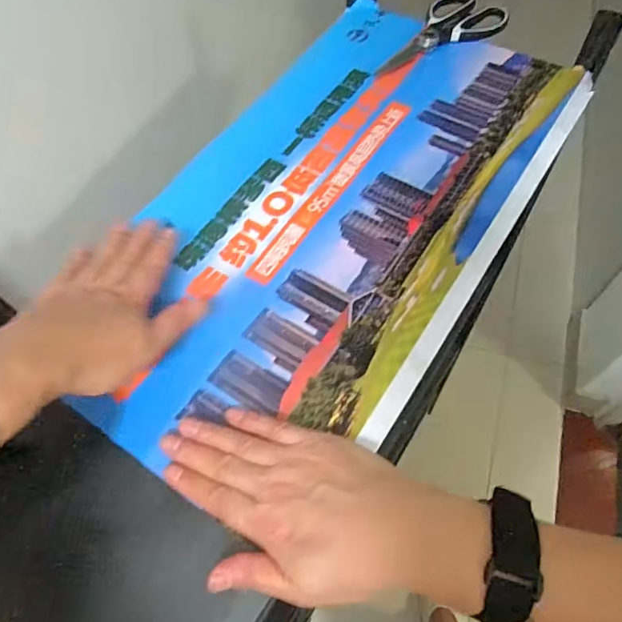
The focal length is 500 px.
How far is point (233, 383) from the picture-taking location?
38.0 cm

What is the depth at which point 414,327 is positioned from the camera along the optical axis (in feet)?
1.303

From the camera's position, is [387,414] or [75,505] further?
[75,505]

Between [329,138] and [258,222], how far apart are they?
0.401ft

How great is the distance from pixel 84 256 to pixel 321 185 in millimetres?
218

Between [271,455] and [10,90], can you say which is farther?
[10,90]

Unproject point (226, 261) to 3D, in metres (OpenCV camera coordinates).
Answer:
(-0.074, -0.043, 0.436)

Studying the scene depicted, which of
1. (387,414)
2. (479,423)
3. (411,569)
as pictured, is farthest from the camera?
(479,423)

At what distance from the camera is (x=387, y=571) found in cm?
28.6

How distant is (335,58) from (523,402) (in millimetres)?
1166

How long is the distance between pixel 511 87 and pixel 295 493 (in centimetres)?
46.4

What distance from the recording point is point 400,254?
429 mm

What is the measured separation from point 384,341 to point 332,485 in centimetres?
12.6

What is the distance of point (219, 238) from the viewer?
0.447 m

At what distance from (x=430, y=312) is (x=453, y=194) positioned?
0.127 meters

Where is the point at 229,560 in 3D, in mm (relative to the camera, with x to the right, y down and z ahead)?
(-50, 153, 306)

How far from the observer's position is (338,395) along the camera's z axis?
14.71 inches

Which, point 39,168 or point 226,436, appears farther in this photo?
point 39,168

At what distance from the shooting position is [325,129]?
1.653 ft

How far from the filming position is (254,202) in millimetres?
463

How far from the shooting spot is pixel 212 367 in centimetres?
38.8

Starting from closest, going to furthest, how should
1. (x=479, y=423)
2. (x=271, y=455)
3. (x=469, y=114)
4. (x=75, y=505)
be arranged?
1. (x=271, y=455)
2. (x=469, y=114)
3. (x=75, y=505)
4. (x=479, y=423)

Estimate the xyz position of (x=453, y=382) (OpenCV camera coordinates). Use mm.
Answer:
(426, 213, 1495)
